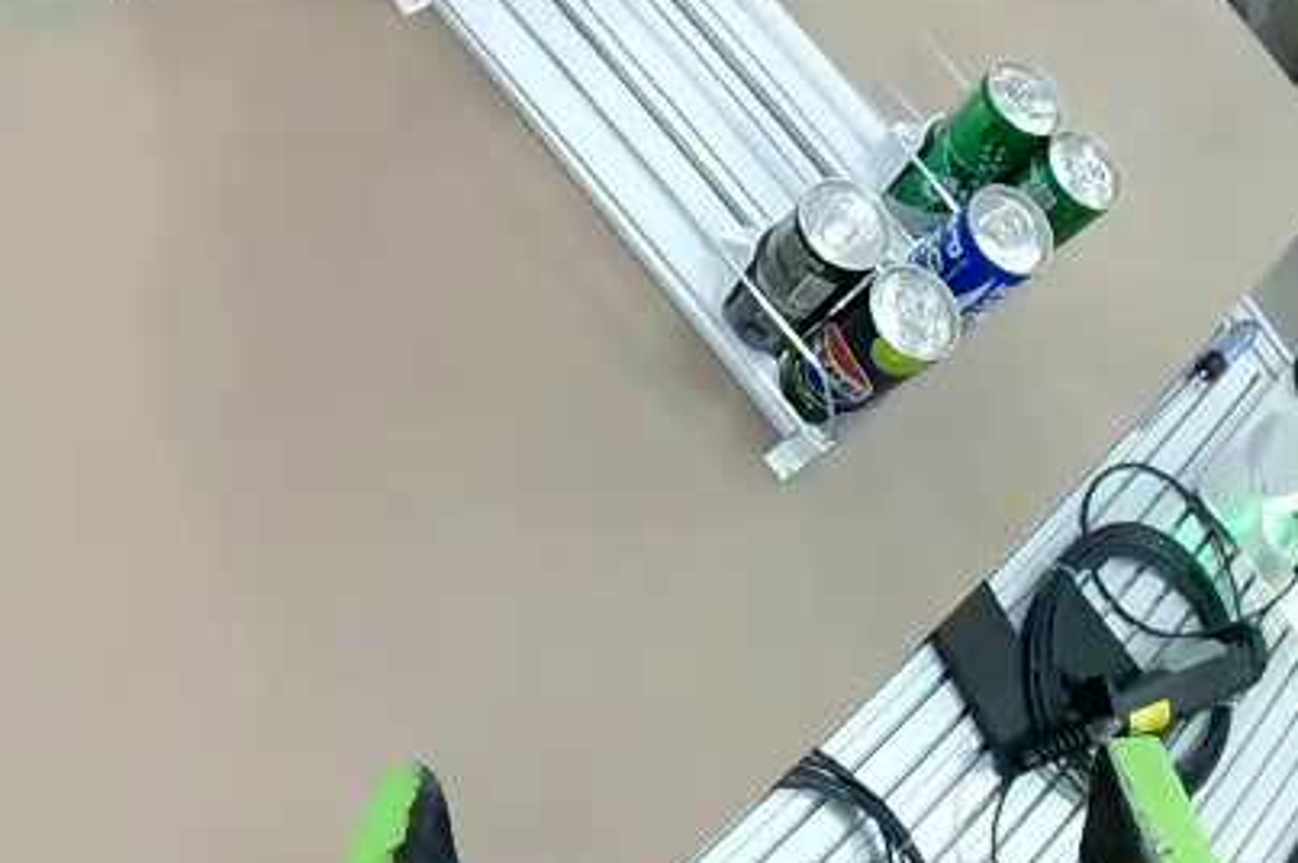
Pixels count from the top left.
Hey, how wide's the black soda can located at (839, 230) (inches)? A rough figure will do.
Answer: 2 in.
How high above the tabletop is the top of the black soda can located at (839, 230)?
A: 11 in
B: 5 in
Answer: B: 5 in
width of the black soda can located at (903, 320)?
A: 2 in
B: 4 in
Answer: A: 2 in
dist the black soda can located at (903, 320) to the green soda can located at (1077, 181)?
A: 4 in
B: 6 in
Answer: B: 6 in
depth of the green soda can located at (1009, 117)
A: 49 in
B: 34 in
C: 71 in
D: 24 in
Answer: D: 24 in
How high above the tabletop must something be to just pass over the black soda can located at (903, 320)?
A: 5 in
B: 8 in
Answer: A: 5 in
